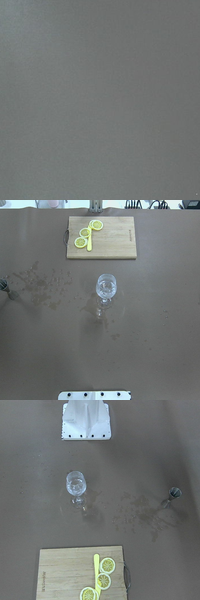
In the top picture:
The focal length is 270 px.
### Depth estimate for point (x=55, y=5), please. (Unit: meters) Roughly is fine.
0.39 meters

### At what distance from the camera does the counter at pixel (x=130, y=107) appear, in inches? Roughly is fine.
14 inches

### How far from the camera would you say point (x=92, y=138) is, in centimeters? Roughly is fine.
38 centimeters

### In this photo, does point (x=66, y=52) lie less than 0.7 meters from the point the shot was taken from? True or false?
True

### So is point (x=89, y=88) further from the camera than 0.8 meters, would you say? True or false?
False

